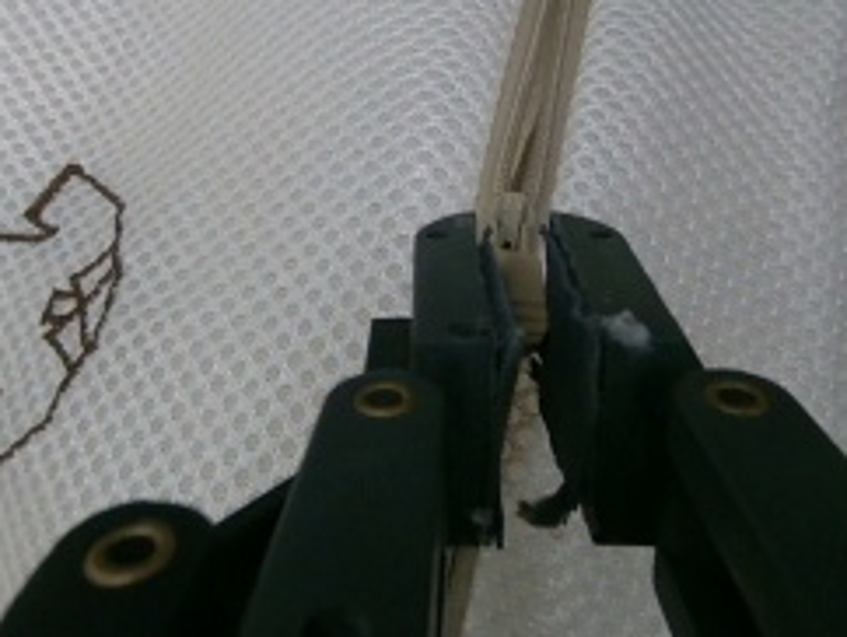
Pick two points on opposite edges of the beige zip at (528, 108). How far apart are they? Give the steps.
Actual size ≈ 1.4 cm
Opposite edges: (498, 104), (563, 113)
Apparent size = √((563 - 498)² + (113 - 104)²) = 66 px
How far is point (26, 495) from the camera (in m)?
0.136
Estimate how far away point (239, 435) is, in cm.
13.9
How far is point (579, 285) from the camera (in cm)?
8.5
